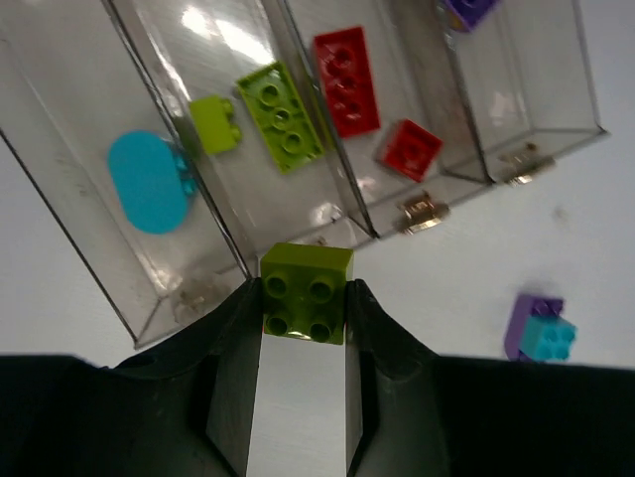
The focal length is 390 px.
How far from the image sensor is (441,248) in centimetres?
31.1

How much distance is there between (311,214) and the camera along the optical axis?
0.28 m

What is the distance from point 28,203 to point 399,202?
0.824 feet

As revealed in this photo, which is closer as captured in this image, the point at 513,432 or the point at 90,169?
the point at 513,432

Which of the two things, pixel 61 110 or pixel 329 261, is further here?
pixel 61 110

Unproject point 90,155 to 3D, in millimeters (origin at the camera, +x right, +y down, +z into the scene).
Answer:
(-146, -59, 253)

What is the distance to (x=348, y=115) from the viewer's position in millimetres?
249

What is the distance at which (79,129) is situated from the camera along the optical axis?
0.25 meters

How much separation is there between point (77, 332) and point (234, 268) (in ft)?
0.41

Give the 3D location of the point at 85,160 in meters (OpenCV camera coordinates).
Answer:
(-0.150, -0.055, 0.253)

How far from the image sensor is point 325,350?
0.32 meters

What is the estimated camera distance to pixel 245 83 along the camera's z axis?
0.775 ft

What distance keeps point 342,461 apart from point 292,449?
5.0 cm

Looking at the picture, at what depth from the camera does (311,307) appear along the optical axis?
13.8cm

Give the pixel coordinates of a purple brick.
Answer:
(468, 10)

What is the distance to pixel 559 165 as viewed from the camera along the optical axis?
0.31 m

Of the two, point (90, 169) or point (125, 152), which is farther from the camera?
point (90, 169)

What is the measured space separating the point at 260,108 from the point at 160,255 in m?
0.13
